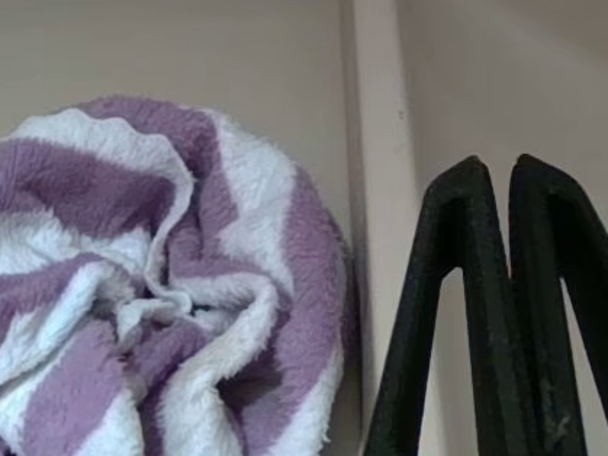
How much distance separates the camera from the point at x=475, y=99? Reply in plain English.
The camera depth at the point at x=475, y=99 is 43.3 centimeters.

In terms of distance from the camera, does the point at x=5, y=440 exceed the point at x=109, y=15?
no

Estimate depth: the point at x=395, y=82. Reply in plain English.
The camera is separated from the point at x=395, y=82 by 31.9 centimeters.

